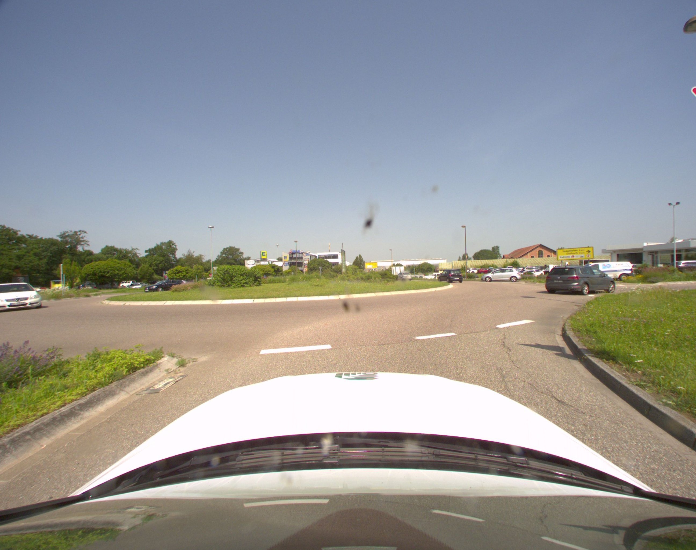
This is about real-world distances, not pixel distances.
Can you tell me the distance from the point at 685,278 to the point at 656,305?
2112cm

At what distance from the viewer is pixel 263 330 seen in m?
6.71

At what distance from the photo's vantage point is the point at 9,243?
61.3 m

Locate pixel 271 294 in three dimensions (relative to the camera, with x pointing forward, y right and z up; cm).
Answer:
(1360, -428, -109)

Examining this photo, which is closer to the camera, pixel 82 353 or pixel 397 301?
pixel 82 353

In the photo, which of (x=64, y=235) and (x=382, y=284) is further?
(x=64, y=235)

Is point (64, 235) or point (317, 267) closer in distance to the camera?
point (317, 267)

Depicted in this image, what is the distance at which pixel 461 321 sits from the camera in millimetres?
7295

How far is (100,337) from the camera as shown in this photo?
673 cm

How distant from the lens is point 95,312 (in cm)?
1129

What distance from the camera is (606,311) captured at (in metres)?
7.52

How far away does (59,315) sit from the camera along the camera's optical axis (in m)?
11.1

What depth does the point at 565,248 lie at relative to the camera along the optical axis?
22099 mm

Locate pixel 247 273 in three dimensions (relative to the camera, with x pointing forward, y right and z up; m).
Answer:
(20.31, -8.24, -0.03)

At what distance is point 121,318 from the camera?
9.24 metres

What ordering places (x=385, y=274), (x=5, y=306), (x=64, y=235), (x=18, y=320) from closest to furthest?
(x=18, y=320), (x=5, y=306), (x=385, y=274), (x=64, y=235)

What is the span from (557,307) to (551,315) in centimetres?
177

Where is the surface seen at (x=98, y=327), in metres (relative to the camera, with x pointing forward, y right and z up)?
(7.89, -7.71, -1.61)

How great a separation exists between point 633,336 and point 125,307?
1811 centimetres

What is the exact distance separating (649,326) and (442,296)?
7.64m

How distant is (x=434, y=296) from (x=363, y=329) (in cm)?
731

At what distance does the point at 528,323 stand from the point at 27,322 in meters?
16.8

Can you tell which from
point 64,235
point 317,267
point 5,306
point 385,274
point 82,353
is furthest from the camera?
point 64,235
